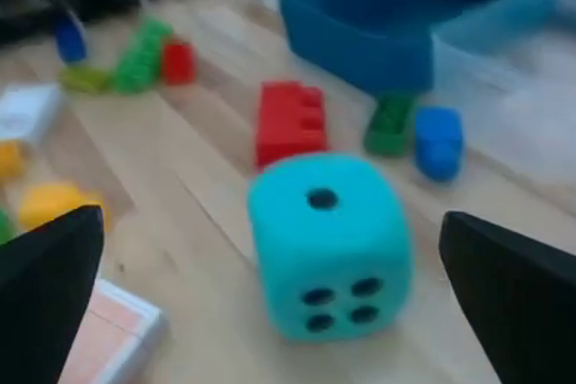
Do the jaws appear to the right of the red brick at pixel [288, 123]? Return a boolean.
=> false
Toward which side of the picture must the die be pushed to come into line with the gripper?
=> left
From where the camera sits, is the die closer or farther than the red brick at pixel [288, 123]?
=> closer
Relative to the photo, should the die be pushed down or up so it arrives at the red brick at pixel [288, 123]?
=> up
